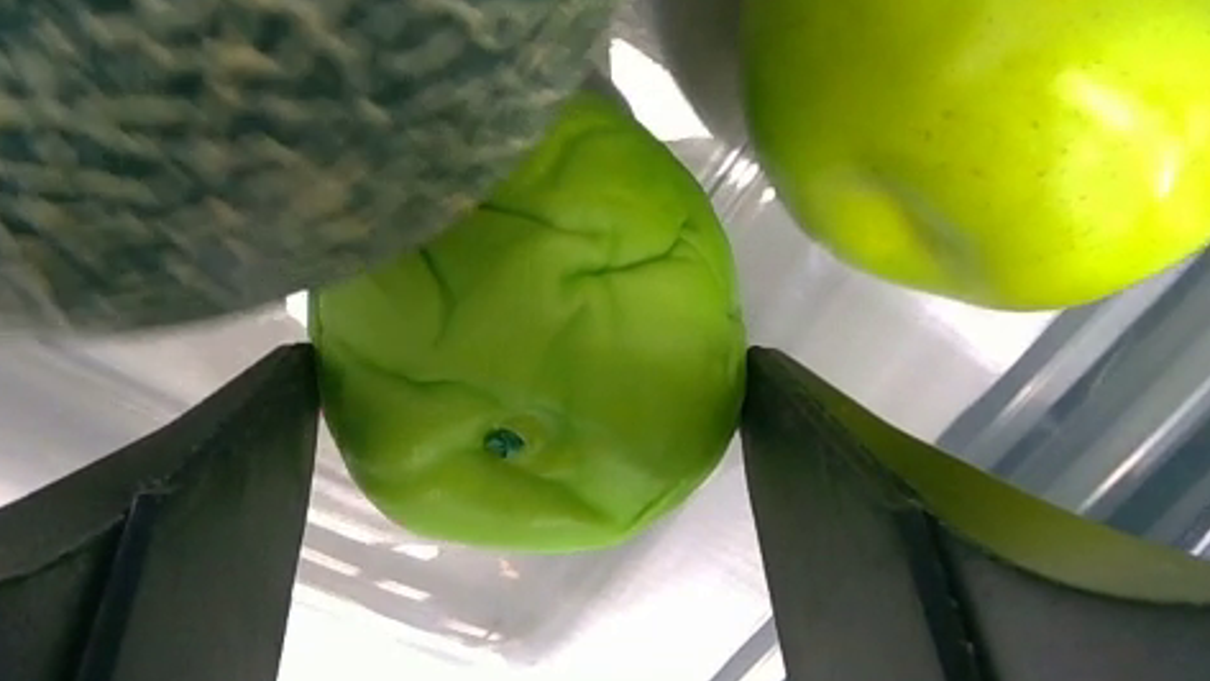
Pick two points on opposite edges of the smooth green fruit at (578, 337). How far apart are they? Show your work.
True size ≈ 6.2 cm
Endpoints: (370, 496), (720, 229)
Size in pixels = sqrt((720 - 370)^2 + (496 - 229)^2) = 440 px
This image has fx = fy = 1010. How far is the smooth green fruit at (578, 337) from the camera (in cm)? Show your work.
Distance from the camera = focal length * true size / size in pixels = 1010 * 6.2 / 440 = 14.2 cm
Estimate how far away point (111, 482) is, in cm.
9.4
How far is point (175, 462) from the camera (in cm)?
9.9
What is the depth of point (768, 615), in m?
0.241
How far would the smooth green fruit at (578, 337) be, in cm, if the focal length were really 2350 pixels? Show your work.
Distance from the camera = focal length * true size / size in pixels = 2350 * 6.2 / 440 = 33.1 cm
